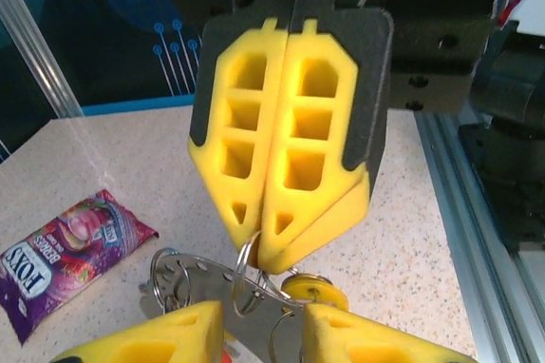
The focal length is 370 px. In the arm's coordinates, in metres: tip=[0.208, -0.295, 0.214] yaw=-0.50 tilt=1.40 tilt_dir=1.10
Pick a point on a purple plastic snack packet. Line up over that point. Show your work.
Purple plastic snack packet: at (43, 272)
Spot straight below the gripper: below the picture
Offset right in the picture ≈ -0.266 m
Offset up in the picture ≈ 0.193 m
Picture right, in the arm's axes = (cos(yaw), sin(yaw)) = (cos(-0.50), sin(-0.50)) = (0.878, -0.479)
Picture up, in the arm's axes = (-sin(yaw), cos(yaw)) = (0.479, 0.878)
Move = offset right · picture right + offset up · picture up = -0.266 · (0.878, -0.479) + 0.193 · (0.479, 0.878) = (-0.141, 0.297) m
Target = tip + move = (0.208, -0.295) + (-0.141, 0.297) = (0.067, 0.002) m
Distance to move = √((-0.141)² + 0.297²) = 0.329 m
Already lined up (within 0.02 m)? 0.329 ≥ 0.02, so no
